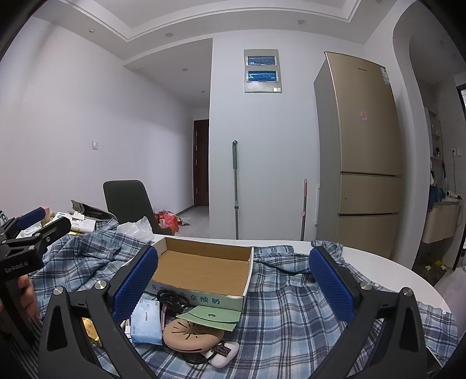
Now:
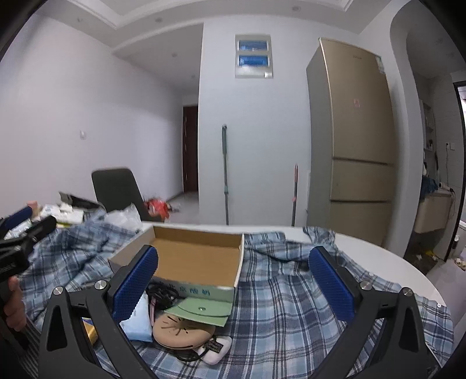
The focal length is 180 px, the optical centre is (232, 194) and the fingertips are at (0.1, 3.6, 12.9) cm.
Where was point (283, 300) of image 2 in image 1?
[290, 309]
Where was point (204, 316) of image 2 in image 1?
[214, 322]
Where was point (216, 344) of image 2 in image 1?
[224, 348]
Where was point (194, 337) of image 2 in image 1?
[203, 341]
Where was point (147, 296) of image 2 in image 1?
[159, 303]
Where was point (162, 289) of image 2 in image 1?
[173, 297]
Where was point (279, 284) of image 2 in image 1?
[286, 295]
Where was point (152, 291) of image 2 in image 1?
[163, 298]
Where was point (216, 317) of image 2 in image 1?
[225, 323]
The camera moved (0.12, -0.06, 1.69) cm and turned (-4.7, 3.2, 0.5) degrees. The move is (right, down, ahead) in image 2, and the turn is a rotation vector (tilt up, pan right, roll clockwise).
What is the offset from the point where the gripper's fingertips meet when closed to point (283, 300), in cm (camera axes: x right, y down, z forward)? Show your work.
Same point in image 1: (290, 309)
Lens distortion: too large to triangulate
Estimated depth ≈ 23.6 cm
Right of the camera ≈ 8.1 cm
Down from the camera ≈ 16.4 cm
From the fingertips = (right, down, depth) - fingertips = (8.1, 16.4, 23.6) - (0.1, 3.6, 12.9) = (8.0, 12.8, 10.7) cm
Is that point where the fingertips would close? no
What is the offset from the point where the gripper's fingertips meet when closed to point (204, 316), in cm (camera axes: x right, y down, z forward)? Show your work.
Same point in image 1: (214, 322)
Lens distortion: too large to triangulate
Estimated depth ≈ 17.3 cm
Right of the camera ≈ -3.2 cm
Down from the camera ≈ 14.2 cm
From the fingertips = (right, down, depth) - fingertips = (-3.2, 14.2, 17.3) - (0.1, 3.6, 12.9) = (-3.3, 10.6, 4.4) cm
Is that point where the fingertips would close? no
